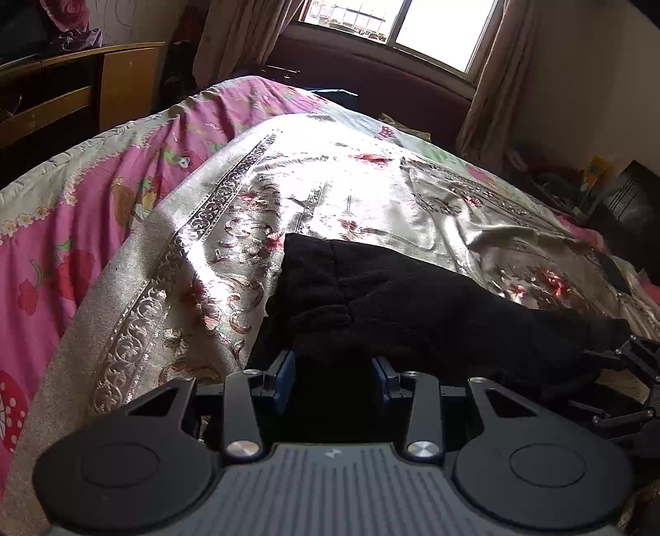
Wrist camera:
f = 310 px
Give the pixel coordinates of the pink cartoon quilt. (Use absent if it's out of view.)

(83, 215)

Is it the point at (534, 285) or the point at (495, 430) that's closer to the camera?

Of the point at (534, 285) and the point at (495, 430), nearest the camera position is the point at (495, 430).

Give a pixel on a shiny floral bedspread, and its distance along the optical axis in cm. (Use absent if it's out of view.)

(330, 185), 44.2 cm

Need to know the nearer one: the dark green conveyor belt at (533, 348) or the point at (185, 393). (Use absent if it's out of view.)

absent

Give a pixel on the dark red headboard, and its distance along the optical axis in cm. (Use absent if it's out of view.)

(371, 69), 162.2 cm

